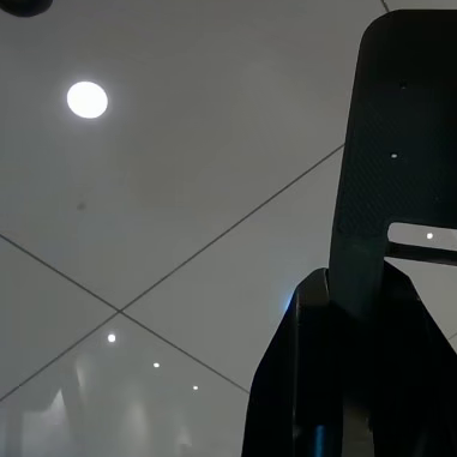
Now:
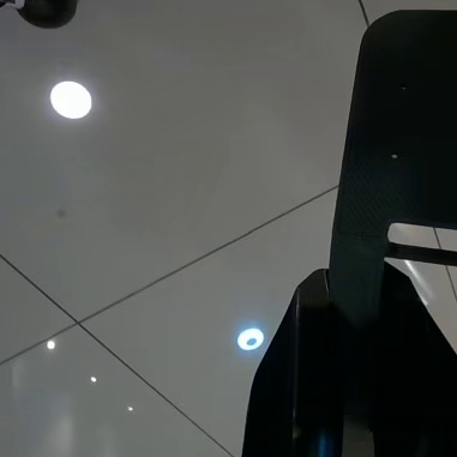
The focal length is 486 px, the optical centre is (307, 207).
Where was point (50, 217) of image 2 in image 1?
[71, 211]
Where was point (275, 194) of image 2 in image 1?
[291, 154]
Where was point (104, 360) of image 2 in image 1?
[154, 344]
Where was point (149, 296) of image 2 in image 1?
[183, 276]
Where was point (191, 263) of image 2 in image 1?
[218, 237]
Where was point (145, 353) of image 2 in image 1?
[189, 332]
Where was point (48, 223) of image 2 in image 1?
[70, 217]
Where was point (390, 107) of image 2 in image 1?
on the gripper
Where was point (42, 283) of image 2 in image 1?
[76, 277]
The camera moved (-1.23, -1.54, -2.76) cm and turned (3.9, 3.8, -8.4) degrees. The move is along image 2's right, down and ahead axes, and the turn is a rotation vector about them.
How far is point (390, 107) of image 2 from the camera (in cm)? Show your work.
Match in image 1: it moves with the camera, so can't triangulate
Estimated depth ≈ 8.8 cm
